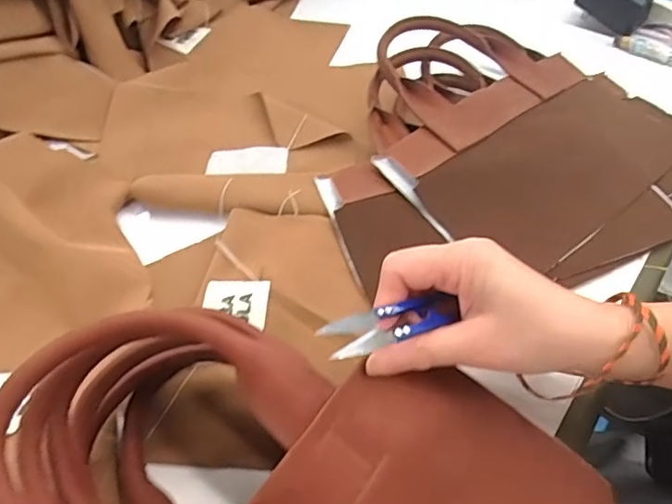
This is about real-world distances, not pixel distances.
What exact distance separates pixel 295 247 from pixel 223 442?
14.1 centimetres

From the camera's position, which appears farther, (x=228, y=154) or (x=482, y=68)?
(x=482, y=68)

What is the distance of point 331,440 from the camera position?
26.3cm

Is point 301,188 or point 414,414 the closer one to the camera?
point 414,414

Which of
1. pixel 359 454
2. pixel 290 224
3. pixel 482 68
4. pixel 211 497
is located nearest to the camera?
pixel 359 454

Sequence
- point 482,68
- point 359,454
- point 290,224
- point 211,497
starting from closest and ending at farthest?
point 359,454, point 211,497, point 290,224, point 482,68

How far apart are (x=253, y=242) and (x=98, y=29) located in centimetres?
28.4

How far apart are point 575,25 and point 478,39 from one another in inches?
7.21

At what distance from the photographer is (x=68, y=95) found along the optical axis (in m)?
0.50

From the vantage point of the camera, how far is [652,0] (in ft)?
1.82

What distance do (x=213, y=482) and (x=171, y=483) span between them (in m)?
0.02

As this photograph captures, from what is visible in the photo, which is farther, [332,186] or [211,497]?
[332,186]

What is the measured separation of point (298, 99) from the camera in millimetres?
530

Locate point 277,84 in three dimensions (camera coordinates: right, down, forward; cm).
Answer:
(-5.7, -16.7, 54.6)

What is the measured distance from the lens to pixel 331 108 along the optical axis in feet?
1.70

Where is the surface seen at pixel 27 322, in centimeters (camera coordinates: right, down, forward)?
(-19.9, 4.5, 37.9)

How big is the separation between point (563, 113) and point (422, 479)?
330 mm

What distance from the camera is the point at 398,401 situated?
0.28 metres

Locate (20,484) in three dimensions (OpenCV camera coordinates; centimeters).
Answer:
(-12.0, 8.9, 22.7)

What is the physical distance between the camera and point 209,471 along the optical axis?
0.31 meters

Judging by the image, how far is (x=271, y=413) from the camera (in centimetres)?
26.0

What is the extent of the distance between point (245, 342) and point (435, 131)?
0.25 m

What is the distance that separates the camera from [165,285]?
1.277ft
